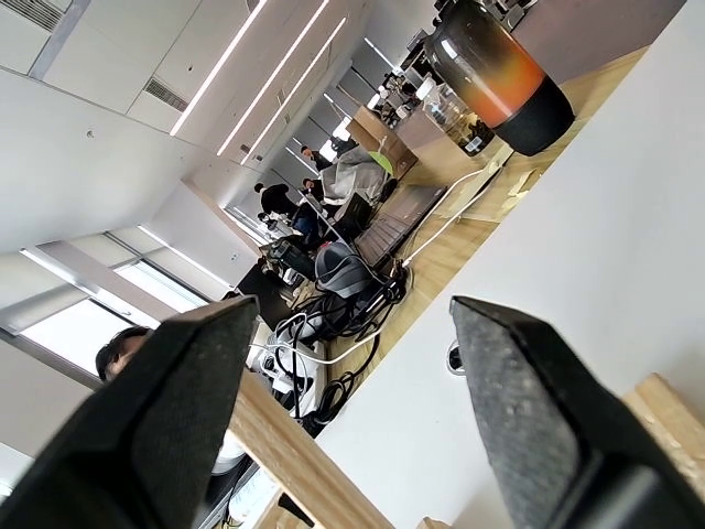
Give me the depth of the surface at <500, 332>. 7.4 centimeters
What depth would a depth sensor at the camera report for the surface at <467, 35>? 41.8 centimeters
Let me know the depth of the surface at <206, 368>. 7.3 centimeters
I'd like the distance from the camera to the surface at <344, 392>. 49.0 centimeters
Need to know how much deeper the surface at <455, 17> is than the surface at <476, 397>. 32.9 centimeters
